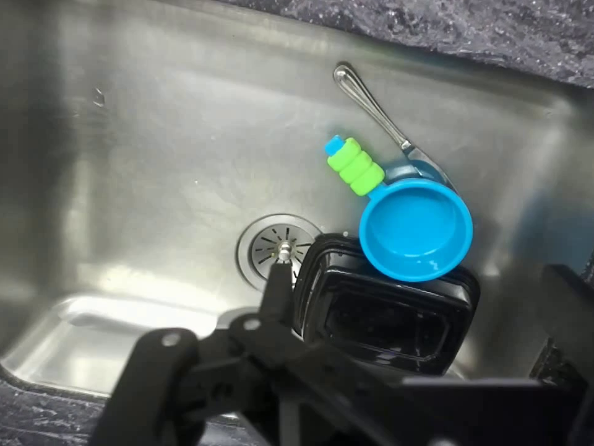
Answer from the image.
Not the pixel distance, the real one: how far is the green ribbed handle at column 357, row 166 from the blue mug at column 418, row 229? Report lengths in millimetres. Somewhere around 114 millimetres.
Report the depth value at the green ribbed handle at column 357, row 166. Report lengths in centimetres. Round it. Depth: 45 centimetres.
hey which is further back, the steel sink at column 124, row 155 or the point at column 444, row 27 The steel sink at column 124, row 155 lies farther out.
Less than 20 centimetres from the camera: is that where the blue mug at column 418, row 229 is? nope
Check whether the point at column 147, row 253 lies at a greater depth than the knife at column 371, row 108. yep
